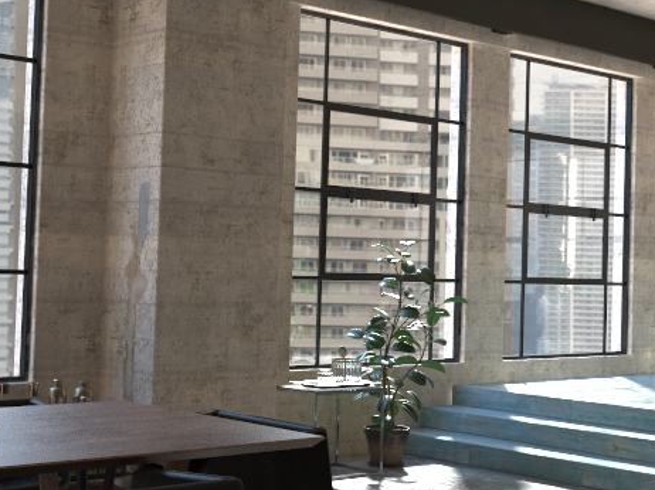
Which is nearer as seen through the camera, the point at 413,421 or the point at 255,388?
the point at 255,388

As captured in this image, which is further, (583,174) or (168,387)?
(583,174)

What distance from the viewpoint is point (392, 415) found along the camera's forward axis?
28.3ft

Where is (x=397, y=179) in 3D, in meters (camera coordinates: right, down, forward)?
(0.53, -0.50, 9.46)

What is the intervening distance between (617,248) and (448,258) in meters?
2.23

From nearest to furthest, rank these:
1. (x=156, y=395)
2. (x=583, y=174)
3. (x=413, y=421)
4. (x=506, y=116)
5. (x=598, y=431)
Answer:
(x=156, y=395)
(x=598, y=431)
(x=413, y=421)
(x=506, y=116)
(x=583, y=174)

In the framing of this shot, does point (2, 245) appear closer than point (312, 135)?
Yes

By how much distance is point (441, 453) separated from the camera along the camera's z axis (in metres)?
8.89

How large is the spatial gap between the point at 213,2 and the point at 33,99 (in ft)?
3.98

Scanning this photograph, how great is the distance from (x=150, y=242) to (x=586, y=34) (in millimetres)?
4862

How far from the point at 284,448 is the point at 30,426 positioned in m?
0.91

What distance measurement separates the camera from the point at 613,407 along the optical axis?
28.4ft

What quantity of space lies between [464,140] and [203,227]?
10.2 ft

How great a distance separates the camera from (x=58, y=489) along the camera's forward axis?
5236 millimetres

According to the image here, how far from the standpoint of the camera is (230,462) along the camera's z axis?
452 cm

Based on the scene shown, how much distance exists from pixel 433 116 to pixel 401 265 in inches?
64.0

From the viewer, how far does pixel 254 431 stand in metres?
4.51

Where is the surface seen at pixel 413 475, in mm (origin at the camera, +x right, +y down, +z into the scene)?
(562, 1504, 8243)

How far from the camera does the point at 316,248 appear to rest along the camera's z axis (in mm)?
8938

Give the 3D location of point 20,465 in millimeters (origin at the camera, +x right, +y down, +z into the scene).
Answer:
(-881, 633, 3659)

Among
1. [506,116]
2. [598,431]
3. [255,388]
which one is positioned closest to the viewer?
[255,388]

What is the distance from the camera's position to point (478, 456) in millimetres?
8630

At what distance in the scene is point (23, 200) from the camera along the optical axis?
24.4 feet
